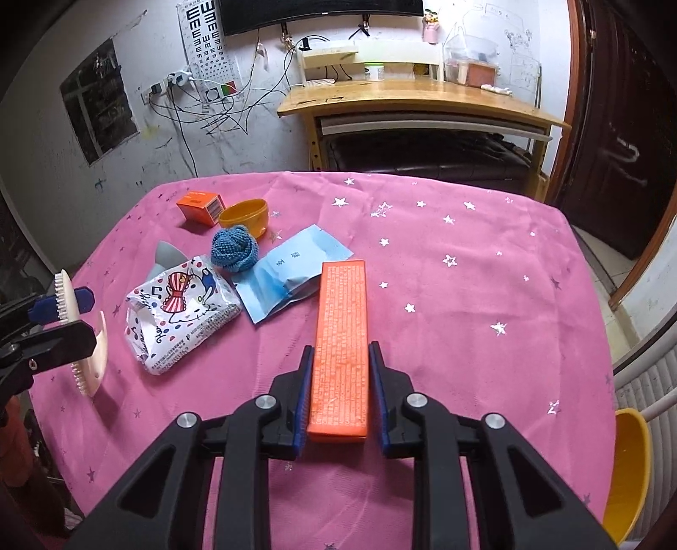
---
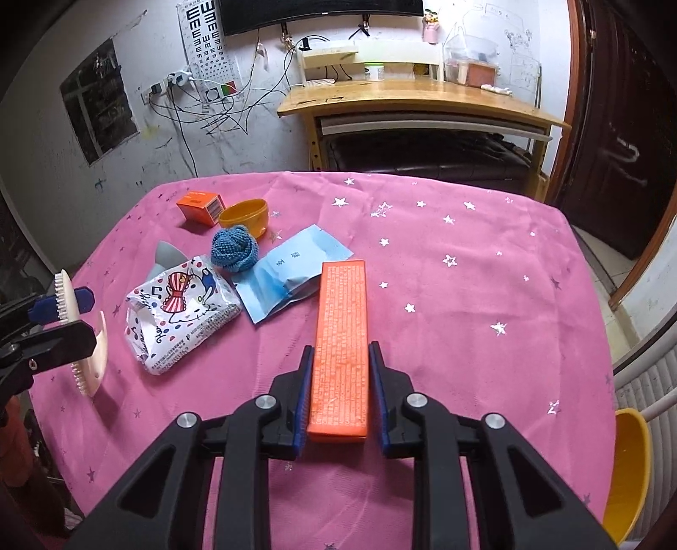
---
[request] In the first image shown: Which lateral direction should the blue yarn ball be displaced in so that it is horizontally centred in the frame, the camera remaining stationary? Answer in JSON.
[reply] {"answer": "right"}
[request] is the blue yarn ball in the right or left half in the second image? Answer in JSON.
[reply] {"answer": "left"}
